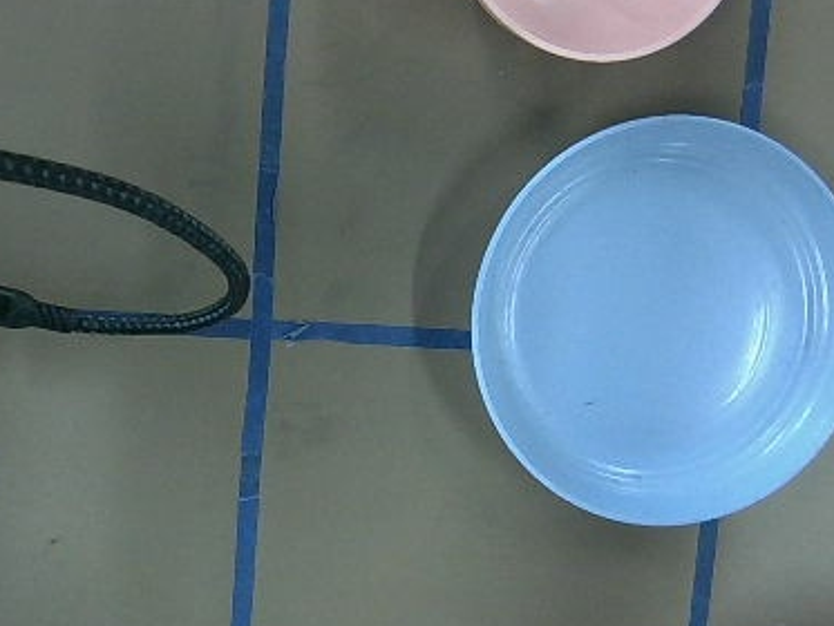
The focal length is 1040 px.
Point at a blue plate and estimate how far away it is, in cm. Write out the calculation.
Position in the image: (674, 300)
Endpoints: (670, 117), (670, 524)
Apparent size = 524 - 117 = 407 px
Actual size ≈ 20.1 cm
Distance from the camera = focal length · actual size / apparent size = 1040 · 20.1 / 407 = 51.4 cm
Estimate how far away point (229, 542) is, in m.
0.517
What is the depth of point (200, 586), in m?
0.517
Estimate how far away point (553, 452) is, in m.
0.518
